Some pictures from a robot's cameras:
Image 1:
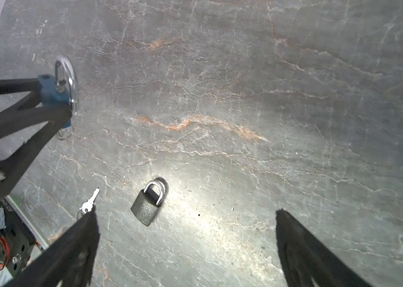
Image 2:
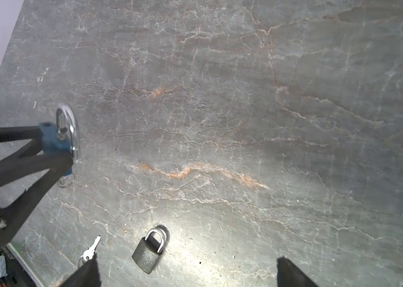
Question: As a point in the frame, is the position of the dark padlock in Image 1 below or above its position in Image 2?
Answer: above

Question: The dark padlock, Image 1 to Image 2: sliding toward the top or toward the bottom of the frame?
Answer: toward the bottom

